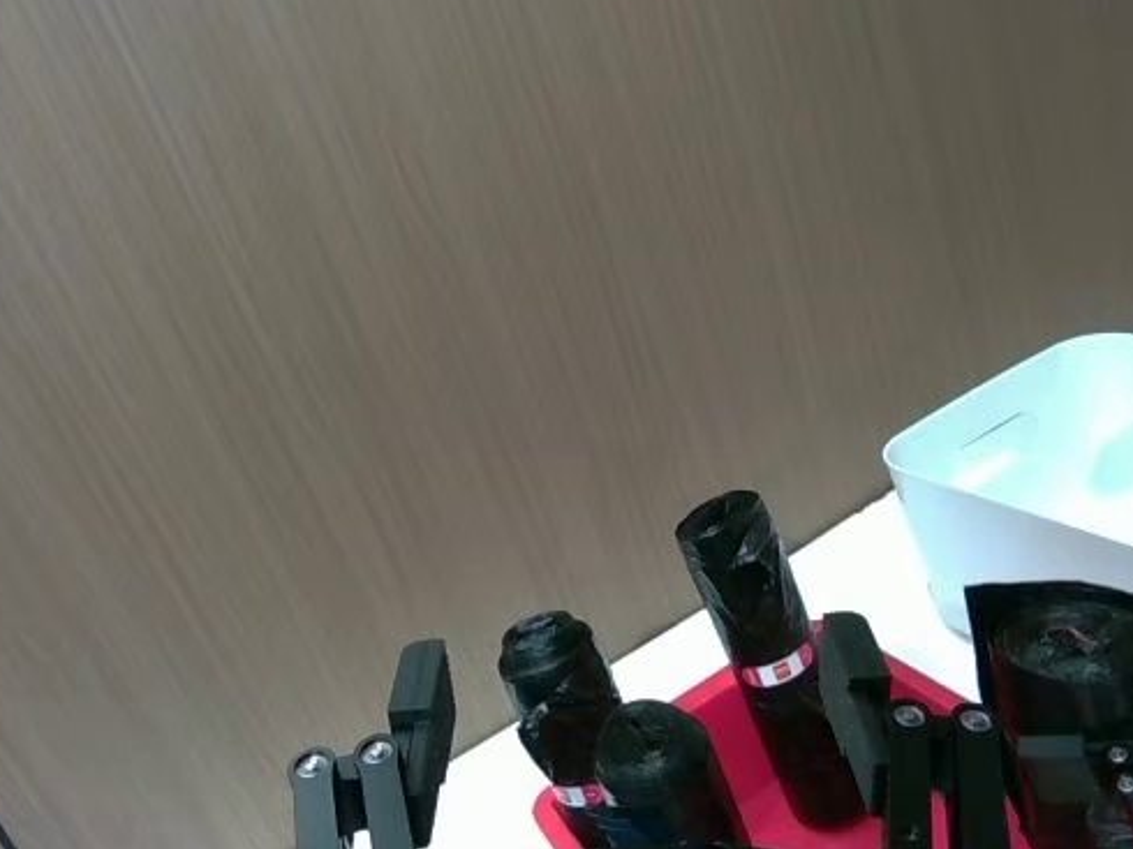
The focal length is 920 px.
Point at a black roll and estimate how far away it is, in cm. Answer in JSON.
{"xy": [657, 769], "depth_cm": 27.6}
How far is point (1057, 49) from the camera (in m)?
0.715
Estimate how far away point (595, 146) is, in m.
0.562
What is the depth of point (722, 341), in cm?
62.0
